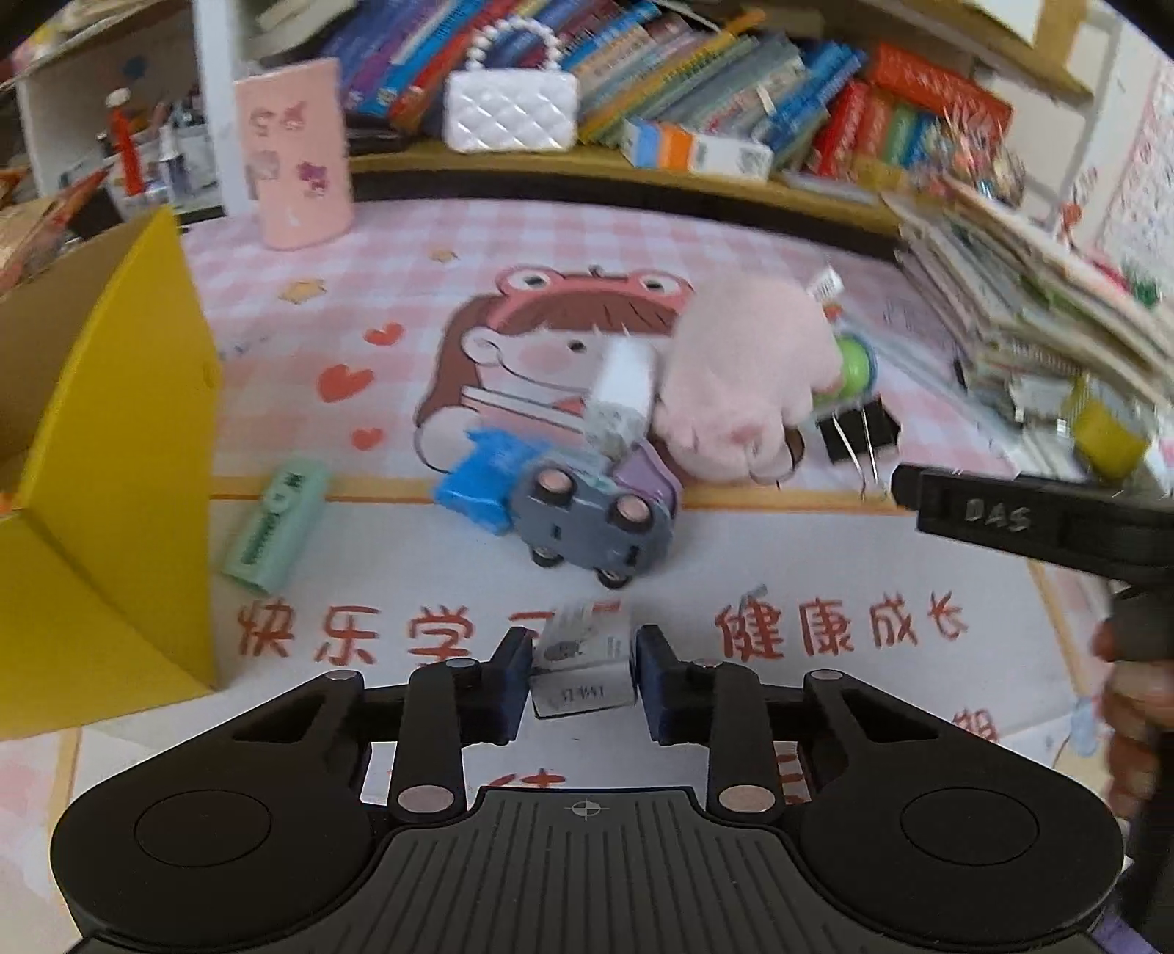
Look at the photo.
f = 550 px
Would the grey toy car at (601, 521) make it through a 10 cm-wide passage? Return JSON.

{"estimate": true}

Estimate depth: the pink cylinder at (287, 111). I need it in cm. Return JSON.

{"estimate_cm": 29.5}

